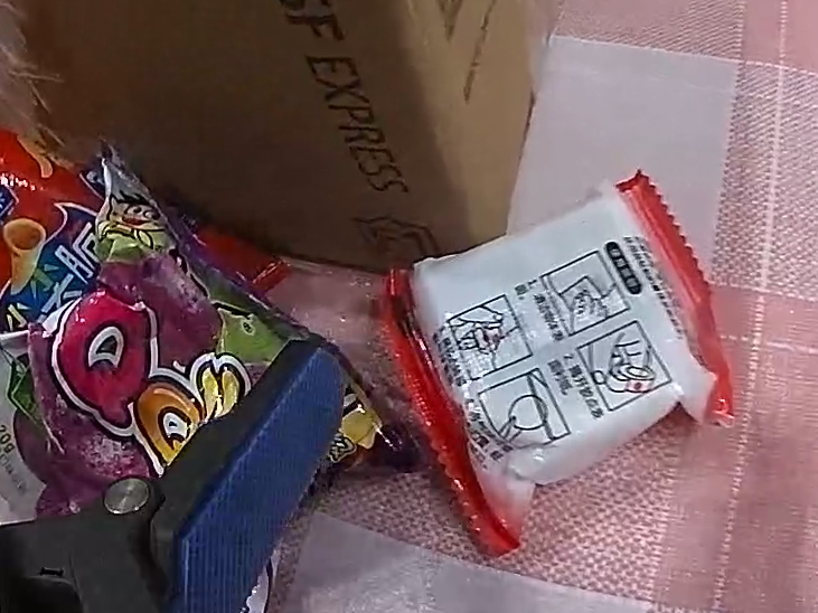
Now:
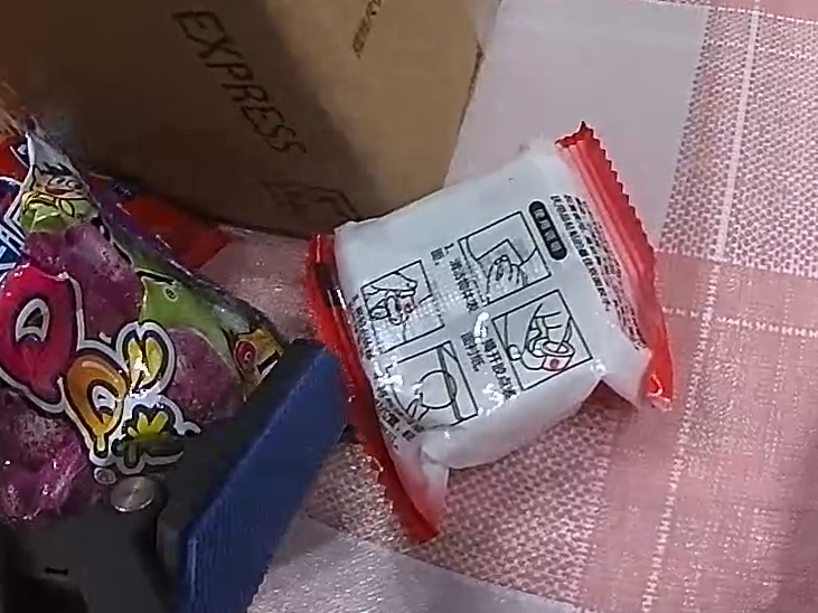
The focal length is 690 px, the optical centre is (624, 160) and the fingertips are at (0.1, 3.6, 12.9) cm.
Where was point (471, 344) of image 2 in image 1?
[558, 371]
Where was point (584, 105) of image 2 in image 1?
[633, 151]
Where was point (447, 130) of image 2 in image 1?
[509, 170]
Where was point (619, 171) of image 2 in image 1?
[675, 215]
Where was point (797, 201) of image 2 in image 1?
out of view
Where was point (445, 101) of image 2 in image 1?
[510, 143]
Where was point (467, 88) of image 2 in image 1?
[523, 131]
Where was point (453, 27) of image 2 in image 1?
[519, 74]
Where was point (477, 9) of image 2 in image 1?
[532, 57]
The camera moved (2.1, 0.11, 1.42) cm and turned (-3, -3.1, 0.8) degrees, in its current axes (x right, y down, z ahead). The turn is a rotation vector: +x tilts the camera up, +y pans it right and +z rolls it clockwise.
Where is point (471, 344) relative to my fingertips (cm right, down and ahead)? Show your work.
Match in image 1: (558, 371)
Lens distortion: small
Without the rotation = (558, 371) rotated by (3, 3.1, -0.8) degrees = (599, 332)
Parallax in x = 599 - 471 = 128 px
Pixels from centre = 599 - 624 = -25 px
Depth = (focal length * move right - pixels from centre * move ahead) / parallax = (690 * 2.1 - (-25) * 1.42) / 128 = (1449 - (-35.5)) / 128 = 1484.5 / 128 = 11.6 cm
Right of the camera ≈ -2.7 cm
Down from the camera ≈ 3.2 cm
Offset = (right, down, depth) - fingertips = (-2.7, 3.2, 11.6) - (0.1, 3.6, 12.9) = (-2.8, -0.4, -1.3) cm
Would the fingertips close on that exact spot? maybe
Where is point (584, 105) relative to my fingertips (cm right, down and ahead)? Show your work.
Match in image 1: (633, 151)
Lens distortion: small
Without the rotation = (633, 151) rotated by (3, 3.1, -0.8) degrees = (670, 114)
Parallax in x = 670 - 584 = 86 px
Pixels from centre = 670 - 624 = 46 px
Depth = (focal length * move right - pixels from centre * move ahead) / parallax = (690 * 2.1 - 46 * 1.42) / 86 = (1449 - 65.32) / 86 = 1383.68 / 86 = 16.1 cm
Right of the camera = (x - centre x) * depth / focal length = (584 - 624) * 16.1 / 690 = -0.9 cm
Down from the camera = (y - centre y) * depth / focal length = (105 - 160) * 16.1 / 690 = -1.3 cm
Offset = (right, down, depth) - fingertips = (-0.9, -1.3, 16.1) - (0.1, 3.6, 12.9) = (-1.0, -4.9, 3.2) cm
Would the fingertips close on that exact spot? no
